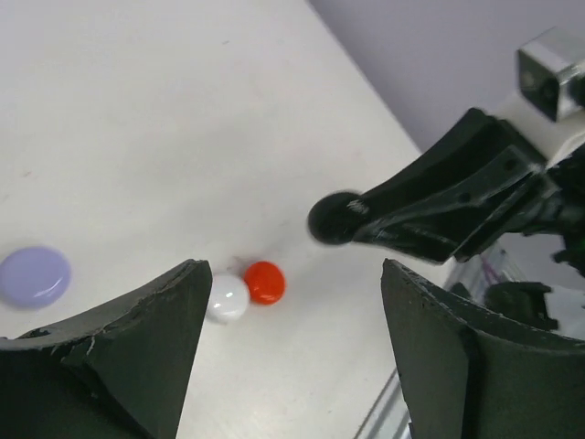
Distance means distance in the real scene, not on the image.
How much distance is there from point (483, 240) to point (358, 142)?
15.43 inches

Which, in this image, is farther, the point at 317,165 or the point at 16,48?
the point at 317,165

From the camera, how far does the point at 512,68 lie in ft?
1.99

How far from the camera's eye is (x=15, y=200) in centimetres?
30.8

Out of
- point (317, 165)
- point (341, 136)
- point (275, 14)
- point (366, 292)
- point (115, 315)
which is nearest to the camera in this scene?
point (115, 315)

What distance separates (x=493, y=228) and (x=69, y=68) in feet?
1.45

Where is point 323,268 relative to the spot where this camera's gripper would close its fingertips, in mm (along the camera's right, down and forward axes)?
(39, 41, 316)

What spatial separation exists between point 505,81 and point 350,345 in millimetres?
531

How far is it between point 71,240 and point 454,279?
569 mm

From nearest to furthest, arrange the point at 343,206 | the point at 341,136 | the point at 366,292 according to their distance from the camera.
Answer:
the point at 343,206 → the point at 366,292 → the point at 341,136

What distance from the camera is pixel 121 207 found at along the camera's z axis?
1.168 feet

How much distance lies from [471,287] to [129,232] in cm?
56.5

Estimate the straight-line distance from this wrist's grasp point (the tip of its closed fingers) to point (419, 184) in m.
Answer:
0.16

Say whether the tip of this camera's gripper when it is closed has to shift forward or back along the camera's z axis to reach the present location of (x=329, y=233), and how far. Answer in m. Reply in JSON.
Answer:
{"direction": "forward", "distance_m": 0.101}

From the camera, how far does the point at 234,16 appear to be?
0.58m

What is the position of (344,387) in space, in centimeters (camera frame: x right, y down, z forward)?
(5.9, 18.9, 41.1)

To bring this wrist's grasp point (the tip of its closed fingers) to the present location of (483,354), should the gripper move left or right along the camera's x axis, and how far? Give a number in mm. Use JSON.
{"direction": "right", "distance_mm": 36}

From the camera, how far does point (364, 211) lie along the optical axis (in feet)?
0.85

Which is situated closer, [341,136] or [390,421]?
[390,421]

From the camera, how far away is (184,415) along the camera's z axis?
12.31 inches

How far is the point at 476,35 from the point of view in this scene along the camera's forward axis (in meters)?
0.62

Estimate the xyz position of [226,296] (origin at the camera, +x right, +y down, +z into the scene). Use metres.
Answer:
(-0.066, 0.073, 0.355)

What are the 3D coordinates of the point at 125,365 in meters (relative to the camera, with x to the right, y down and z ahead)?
(-0.037, 0.032, 0.079)

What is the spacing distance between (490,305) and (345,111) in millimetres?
390

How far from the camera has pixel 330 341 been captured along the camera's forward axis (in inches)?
16.78

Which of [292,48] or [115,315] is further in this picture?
[292,48]

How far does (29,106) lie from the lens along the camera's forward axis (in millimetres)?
346
